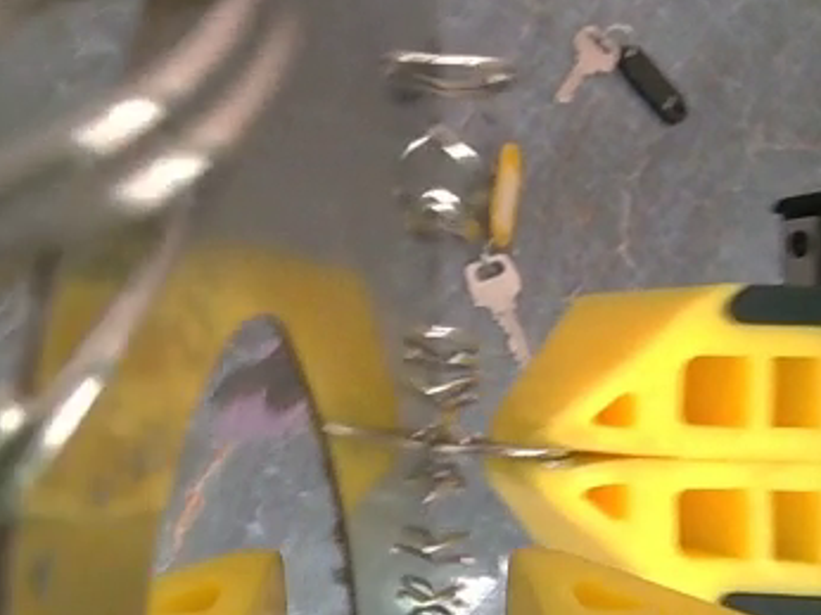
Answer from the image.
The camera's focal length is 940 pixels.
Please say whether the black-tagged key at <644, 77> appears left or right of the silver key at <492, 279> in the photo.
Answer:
right
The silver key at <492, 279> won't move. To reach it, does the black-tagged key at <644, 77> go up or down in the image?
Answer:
down
